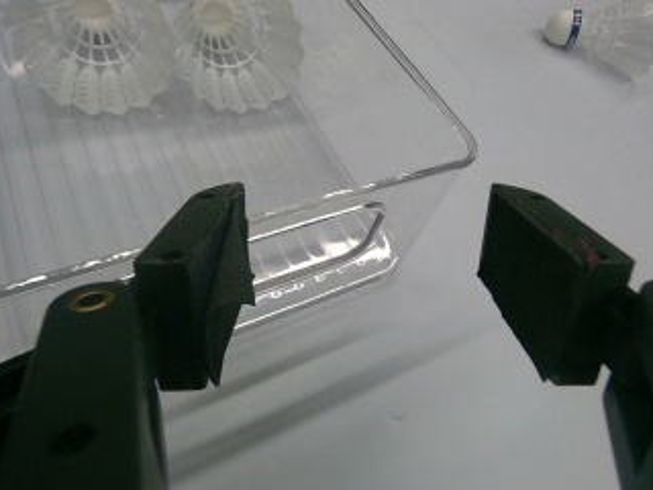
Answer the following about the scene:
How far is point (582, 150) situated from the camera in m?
0.28

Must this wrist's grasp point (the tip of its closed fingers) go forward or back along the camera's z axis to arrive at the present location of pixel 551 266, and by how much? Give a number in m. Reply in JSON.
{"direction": "back", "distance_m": 0.025}

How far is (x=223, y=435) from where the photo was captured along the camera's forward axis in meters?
0.15

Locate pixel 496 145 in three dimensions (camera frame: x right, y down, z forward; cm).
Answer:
(10.5, -6.1, 26.9)

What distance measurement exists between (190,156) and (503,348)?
172 mm

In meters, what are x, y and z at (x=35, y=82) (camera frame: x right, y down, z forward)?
(-0.133, -0.075, 0.208)

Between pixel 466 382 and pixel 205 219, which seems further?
pixel 466 382

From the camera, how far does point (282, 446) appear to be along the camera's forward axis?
0.510 ft

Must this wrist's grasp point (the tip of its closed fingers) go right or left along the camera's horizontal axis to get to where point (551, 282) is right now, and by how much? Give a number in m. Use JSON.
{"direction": "right", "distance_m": 0.034}

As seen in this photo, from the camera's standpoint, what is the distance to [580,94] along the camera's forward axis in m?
0.32

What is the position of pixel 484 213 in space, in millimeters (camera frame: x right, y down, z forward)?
(85, -17, 236)

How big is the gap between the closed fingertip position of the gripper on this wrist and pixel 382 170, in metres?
0.14

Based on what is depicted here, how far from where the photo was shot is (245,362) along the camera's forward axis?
0.17 meters

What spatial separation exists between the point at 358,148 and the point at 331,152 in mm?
16

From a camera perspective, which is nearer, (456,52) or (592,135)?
(592,135)

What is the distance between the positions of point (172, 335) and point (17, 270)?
129mm

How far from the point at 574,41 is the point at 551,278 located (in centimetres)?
33.7

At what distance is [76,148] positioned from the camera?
0.21 m

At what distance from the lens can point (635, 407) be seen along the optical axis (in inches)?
2.63

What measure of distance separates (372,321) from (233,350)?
58 millimetres

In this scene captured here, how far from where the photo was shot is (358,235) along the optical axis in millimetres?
211

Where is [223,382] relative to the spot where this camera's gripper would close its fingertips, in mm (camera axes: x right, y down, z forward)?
(-47, 55, 56)

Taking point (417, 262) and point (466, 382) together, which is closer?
point (466, 382)

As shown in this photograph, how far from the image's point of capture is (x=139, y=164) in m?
0.21

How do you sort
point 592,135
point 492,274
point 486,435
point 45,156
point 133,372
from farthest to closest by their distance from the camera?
point 592,135 > point 45,156 > point 486,435 > point 492,274 > point 133,372

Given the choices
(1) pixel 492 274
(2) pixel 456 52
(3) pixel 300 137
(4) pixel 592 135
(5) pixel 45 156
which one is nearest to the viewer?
(1) pixel 492 274

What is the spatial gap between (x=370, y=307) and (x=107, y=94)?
17.0 cm
